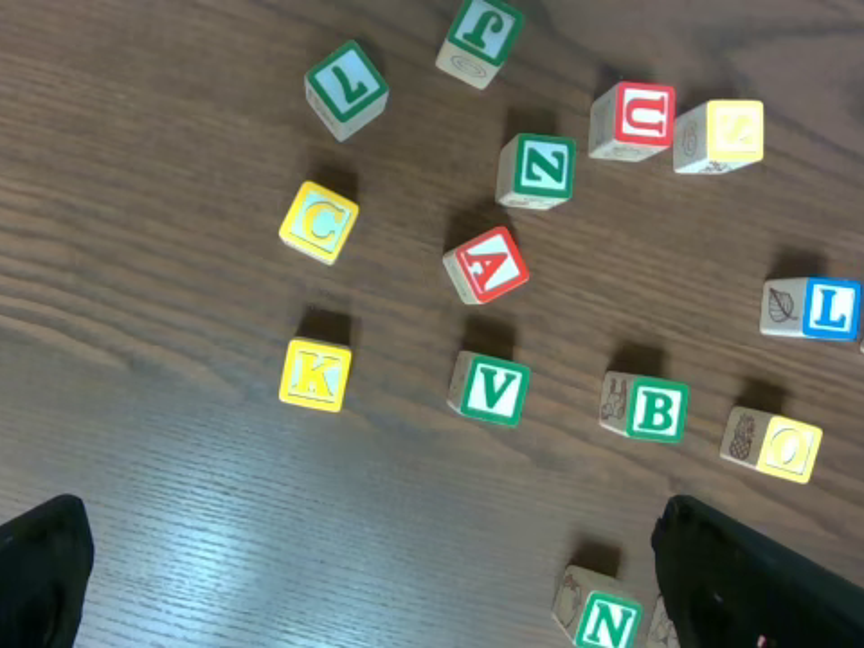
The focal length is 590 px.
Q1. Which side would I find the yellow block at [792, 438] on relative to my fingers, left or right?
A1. Right.

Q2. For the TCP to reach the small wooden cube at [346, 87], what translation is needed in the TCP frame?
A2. Left by 1.0 cm; up by 5.1 cm; forward by 22.6 cm.

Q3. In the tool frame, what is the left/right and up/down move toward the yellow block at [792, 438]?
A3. Right by 21.7 cm; down by 11.0 cm.

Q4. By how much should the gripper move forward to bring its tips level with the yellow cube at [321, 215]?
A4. ~20.0 cm.

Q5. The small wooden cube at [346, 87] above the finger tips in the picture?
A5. Yes.

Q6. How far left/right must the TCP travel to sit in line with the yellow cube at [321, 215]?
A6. Left by 2.2 cm.

